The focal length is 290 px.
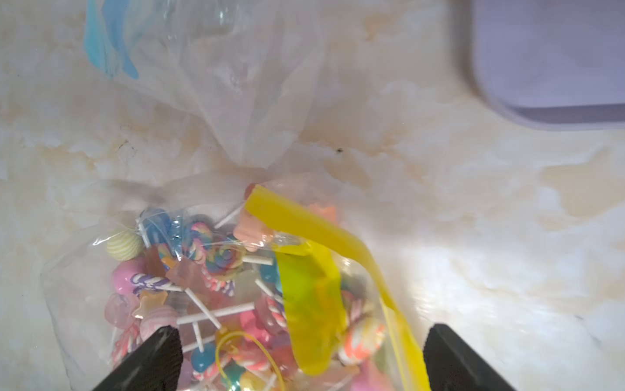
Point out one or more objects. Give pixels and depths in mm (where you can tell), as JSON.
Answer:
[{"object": "yellow zip", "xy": [302, 226]}, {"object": "table", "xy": [512, 244], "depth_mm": 152}, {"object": "purple tray", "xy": [578, 76], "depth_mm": 133}]

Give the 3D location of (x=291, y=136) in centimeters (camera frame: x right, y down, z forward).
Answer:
(-1.2, -3.2, 16.3)

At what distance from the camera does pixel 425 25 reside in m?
0.14

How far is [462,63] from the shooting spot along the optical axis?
0.466 ft

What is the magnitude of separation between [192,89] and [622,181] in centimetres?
22.0

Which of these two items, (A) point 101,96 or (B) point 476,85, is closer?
(B) point 476,85

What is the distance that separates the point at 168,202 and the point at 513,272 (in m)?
0.20

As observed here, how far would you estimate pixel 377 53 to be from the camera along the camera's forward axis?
0.15m

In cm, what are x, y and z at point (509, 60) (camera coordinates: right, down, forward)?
(9.0, -5.8, 13.7)

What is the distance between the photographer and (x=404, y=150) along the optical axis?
154mm

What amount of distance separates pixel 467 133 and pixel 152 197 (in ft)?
0.61

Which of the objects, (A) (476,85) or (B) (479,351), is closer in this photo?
(A) (476,85)

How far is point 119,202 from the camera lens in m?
0.19

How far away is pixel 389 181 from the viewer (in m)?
0.16

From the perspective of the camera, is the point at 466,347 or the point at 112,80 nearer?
the point at 466,347

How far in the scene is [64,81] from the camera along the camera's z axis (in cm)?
18.7

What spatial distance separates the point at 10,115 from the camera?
0.20 meters

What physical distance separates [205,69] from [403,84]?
111 millimetres
